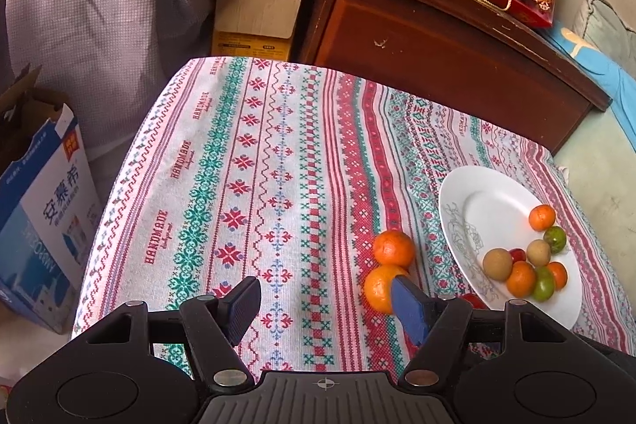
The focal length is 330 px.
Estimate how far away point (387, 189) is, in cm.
28.8
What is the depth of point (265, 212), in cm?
23.2
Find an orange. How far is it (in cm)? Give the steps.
Pixel: (380, 287)
Opposite edges: (374, 310), (390, 265)
Span in the image = √((390 − 374)² + (310 − 265)²) = 48 px
Physical span ≈ 3.1 cm
Distance = focal length × physical span ÷ span in the image = 330 × 3.1 ÷ 48 = 21.3 cm
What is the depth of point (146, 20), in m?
0.324
